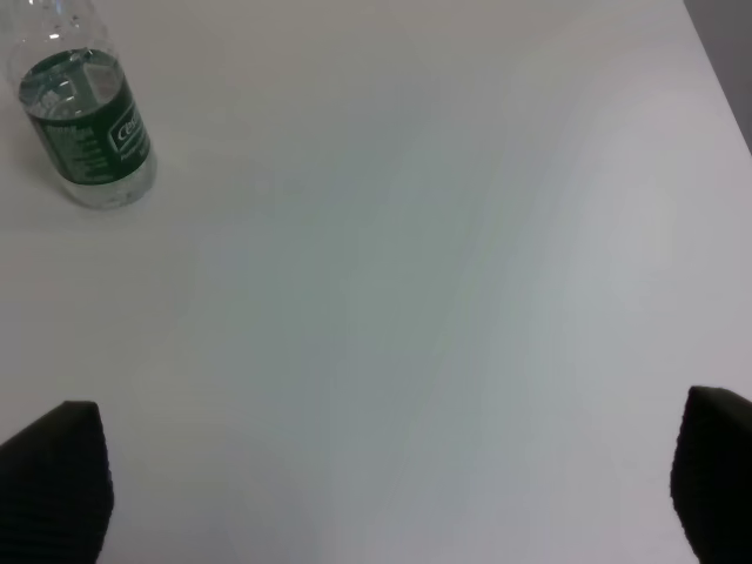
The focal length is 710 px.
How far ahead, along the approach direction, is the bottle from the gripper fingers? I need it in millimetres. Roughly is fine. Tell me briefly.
288 mm ahead.
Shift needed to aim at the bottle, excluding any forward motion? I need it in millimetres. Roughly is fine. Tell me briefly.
Just 164 mm left and 35 mm up.
